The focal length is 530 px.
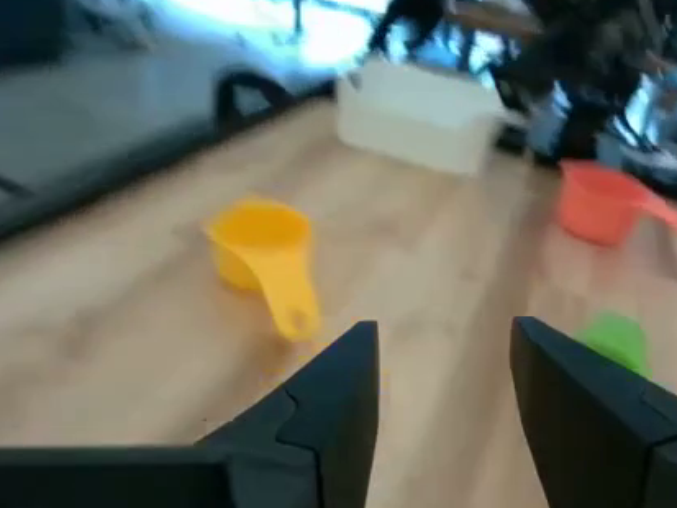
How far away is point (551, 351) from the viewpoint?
0.276 feet

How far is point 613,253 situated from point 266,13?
418.0cm

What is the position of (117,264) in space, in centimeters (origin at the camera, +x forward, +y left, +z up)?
(40.2, 15.9, -0.8)

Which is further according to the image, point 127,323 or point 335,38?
point 335,38

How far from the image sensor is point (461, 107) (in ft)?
2.318

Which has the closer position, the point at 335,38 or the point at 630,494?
the point at 630,494

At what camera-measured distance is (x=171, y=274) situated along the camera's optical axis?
0.400m

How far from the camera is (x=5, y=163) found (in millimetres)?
2285

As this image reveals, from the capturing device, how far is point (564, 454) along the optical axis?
77mm

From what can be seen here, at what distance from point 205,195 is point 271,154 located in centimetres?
12.8

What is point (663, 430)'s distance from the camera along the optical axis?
0.058 m

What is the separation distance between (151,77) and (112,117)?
744 millimetres

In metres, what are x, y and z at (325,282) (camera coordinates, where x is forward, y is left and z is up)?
(0.414, 0.009, -0.022)

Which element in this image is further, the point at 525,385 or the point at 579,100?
the point at 579,100

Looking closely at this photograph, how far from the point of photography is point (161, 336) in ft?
1.128

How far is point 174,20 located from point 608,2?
4283 millimetres

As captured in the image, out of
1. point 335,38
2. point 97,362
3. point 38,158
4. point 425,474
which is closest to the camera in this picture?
point 425,474

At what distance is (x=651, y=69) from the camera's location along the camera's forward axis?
54.0cm

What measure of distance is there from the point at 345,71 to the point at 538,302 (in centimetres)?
38.3

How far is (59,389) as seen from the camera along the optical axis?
11.87 inches

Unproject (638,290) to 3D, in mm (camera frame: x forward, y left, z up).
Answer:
(458, -274, -34)

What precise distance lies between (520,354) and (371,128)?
0.554 m

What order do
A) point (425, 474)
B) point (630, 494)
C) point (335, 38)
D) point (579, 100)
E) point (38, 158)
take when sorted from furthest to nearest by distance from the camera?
point (335, 38)
point (38, 158)
point (579, 100)
point (425, 474)
point (630, 494)
